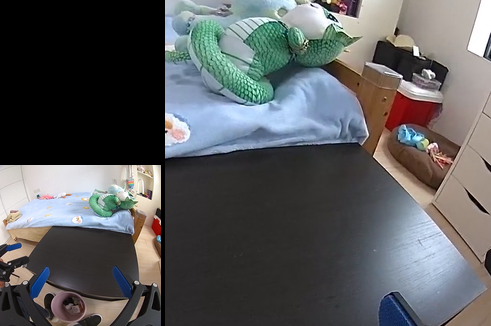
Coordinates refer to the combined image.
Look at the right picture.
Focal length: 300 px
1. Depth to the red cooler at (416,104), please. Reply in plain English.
The z-distance from the camera to the red cooler at (416,104) is 168.1 centimetres.
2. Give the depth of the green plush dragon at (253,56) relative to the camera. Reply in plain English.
In camera coordinates, the green plush dragon at (253,56) has a depth of 55.6 centimetres.
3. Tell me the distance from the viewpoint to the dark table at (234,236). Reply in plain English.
Seen from the camera, the dark table at (234,236) lies at a depth of 34.2 centimetres.
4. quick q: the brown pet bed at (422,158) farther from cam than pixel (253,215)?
Yes.
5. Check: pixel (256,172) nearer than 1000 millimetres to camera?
Yes.
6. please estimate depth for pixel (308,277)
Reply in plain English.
Measured from the camera, pixel (308,277) is 32.5 centimetres away.
